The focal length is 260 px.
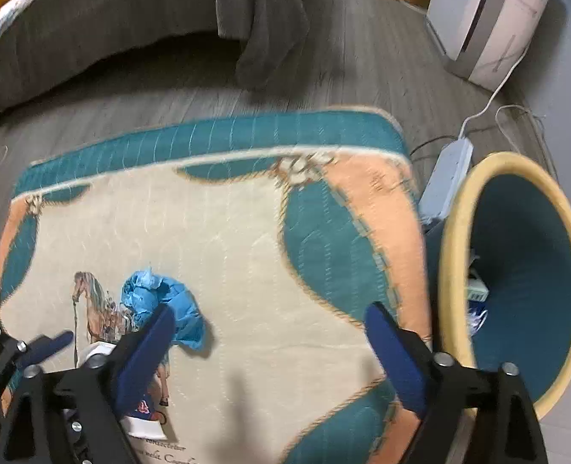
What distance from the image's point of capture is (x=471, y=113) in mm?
542

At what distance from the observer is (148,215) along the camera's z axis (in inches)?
8.08

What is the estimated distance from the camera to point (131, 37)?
0.450 m

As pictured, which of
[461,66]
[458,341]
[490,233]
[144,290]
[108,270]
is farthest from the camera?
[461,66]

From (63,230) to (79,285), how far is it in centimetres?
6.9

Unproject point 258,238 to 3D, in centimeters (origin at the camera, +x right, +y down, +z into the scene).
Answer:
(-2.0, 0.5, 19.4)

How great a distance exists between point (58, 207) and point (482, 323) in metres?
0.612

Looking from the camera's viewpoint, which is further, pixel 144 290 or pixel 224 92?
pixel 224 92

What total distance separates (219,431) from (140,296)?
11.7 centimetres

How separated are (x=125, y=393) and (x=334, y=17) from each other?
3.526 feet

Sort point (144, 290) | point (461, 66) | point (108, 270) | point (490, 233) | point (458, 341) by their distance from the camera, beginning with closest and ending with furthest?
point (458, 341), point (144, 290), point (108, 270), point (490, 233), point (461, 66)

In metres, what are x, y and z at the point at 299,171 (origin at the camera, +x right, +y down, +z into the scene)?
(0.011, -0.048, 0.204)

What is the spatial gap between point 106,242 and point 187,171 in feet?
0.338

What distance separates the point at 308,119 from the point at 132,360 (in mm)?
217

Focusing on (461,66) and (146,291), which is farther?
(461,66)

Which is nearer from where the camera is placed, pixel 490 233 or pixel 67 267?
pixel 67 267

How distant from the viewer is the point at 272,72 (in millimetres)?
581

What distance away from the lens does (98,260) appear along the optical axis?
197 mm

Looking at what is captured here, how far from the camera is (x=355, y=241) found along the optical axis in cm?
18.7

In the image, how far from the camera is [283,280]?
0.183 m

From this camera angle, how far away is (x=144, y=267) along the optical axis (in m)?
0.194

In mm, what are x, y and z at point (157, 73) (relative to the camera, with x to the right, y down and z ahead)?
(-377, -484, 613)

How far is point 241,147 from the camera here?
0.693 feet
